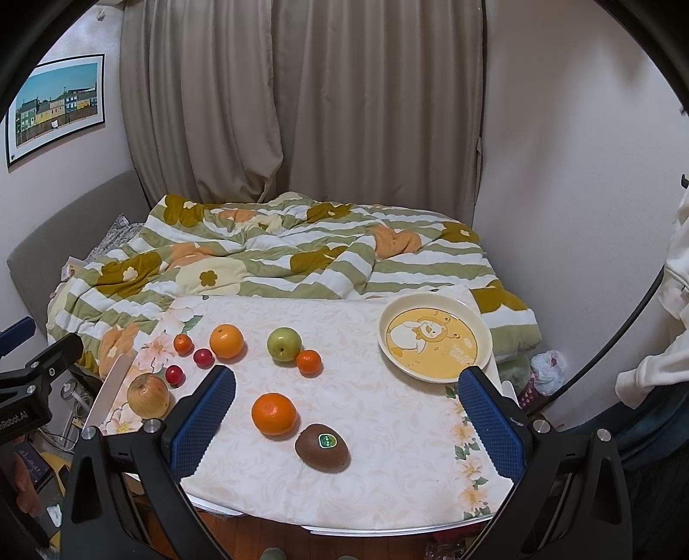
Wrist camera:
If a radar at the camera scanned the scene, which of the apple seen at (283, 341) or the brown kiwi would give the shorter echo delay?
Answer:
the brown kiwi
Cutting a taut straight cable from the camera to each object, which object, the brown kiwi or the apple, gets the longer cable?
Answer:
the apple
